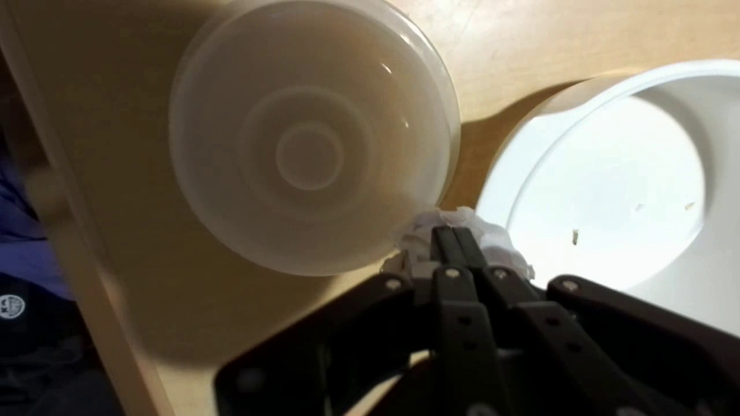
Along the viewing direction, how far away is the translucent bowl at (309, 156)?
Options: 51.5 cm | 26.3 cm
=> 26.3 cm
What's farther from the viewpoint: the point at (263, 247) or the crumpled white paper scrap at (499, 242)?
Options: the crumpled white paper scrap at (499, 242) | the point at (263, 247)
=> the point at (263, 247)
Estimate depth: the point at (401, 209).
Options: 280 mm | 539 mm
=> 280 mm
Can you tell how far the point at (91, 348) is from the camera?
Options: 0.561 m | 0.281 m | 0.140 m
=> 0.561 m
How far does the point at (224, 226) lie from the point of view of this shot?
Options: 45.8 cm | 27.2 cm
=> 27.2 cm
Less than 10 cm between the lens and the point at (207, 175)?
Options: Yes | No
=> No
